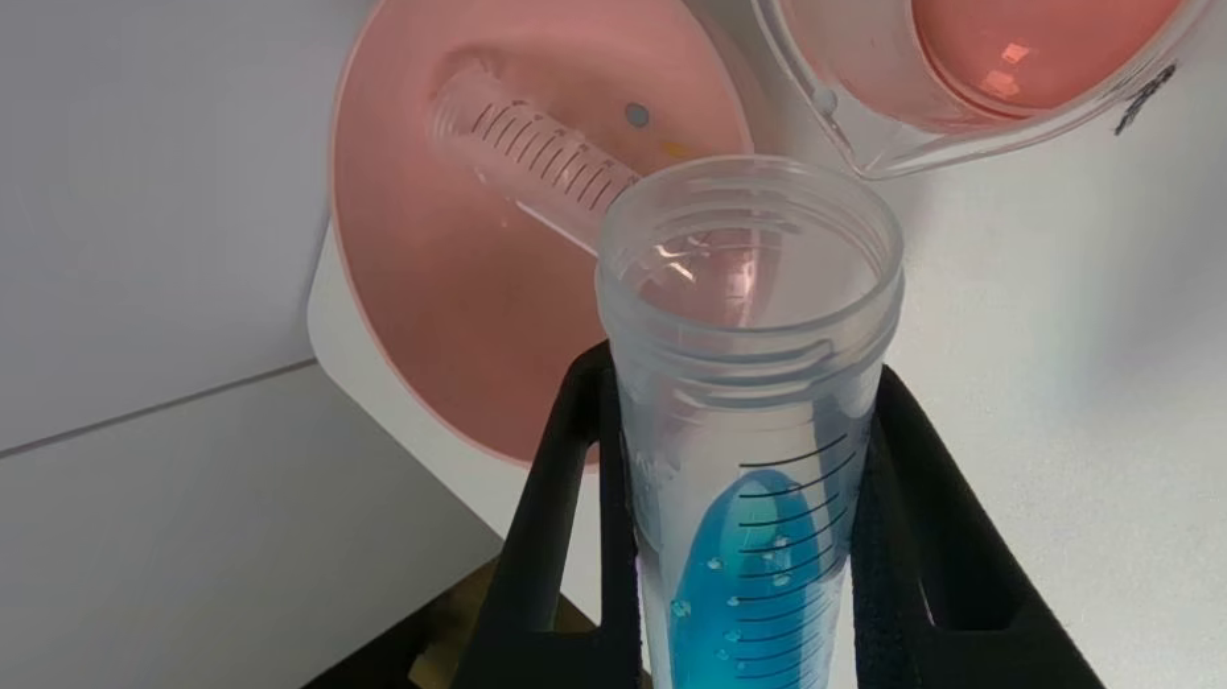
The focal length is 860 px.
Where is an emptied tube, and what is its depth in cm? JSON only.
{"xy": [526, 153], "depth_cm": 26.1}
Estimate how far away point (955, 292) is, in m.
0.262
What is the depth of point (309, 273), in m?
0.402
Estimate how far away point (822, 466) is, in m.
0.103
